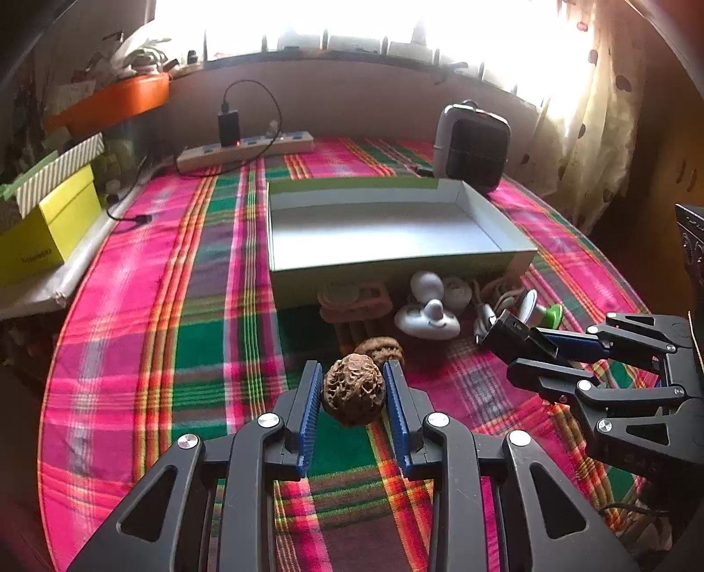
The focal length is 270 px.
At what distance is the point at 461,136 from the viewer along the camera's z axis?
0.311 m

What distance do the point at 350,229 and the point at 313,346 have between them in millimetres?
136

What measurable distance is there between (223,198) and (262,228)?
0.326 ft

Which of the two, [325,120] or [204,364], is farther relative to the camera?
[325,120]

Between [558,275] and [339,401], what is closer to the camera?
[339,401]

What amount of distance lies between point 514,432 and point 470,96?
78.4cm

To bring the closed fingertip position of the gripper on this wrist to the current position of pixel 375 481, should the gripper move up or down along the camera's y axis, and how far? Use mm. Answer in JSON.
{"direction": "down", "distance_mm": 58}

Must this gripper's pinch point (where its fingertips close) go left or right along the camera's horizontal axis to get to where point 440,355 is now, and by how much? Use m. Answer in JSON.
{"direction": "right", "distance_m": 0.059}

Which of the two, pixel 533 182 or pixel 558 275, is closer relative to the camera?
pixel 558 275

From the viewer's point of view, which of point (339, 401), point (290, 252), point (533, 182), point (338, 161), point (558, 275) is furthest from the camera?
point (533, 182)

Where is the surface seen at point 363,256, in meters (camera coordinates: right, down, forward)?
(0.010, -0.036, 0.231)

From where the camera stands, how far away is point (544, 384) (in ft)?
0.357

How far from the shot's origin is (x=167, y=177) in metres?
0.366

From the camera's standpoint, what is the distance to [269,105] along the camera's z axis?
0.468 meters

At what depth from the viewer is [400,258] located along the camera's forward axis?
17.6cm

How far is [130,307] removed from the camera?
0.172 meters

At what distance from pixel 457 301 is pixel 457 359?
41 millimetres

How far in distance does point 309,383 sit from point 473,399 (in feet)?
0.358

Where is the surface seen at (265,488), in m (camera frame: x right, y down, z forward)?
(-0.022, 0.048, 0.053)

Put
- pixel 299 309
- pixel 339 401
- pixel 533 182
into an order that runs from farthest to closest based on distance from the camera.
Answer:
pixel 533 182
pixel 299 309
pixel 339 401

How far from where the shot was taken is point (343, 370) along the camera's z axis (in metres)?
0.106

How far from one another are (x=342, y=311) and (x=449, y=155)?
30.2 cm

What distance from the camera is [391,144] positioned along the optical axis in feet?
1.742

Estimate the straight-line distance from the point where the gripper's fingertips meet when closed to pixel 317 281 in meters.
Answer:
0.066

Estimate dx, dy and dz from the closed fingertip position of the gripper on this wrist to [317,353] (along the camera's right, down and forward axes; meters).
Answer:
(-0.021, -0.001, 0.035)

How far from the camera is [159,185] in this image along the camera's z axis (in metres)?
0.340

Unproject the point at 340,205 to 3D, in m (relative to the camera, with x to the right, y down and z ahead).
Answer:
(-0.012, -0.105, 0.289)
